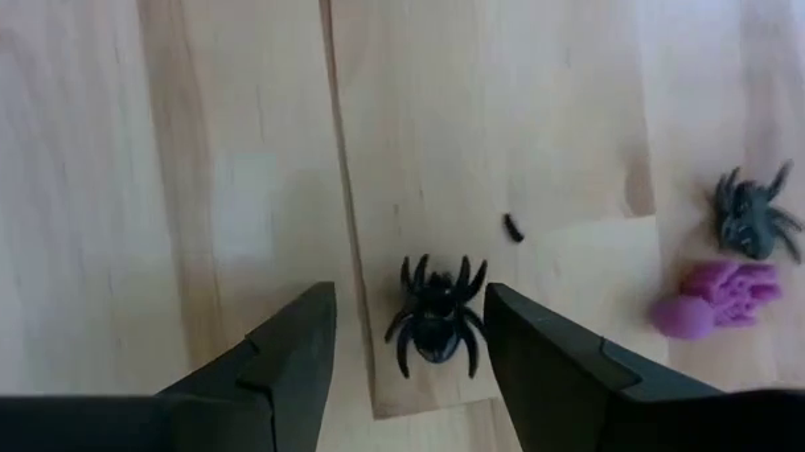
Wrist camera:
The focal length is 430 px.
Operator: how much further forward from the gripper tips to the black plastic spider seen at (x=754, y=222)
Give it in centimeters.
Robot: 2.0 centimeters
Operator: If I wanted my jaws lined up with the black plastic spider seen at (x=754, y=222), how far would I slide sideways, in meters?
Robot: Right by 0.097 meters
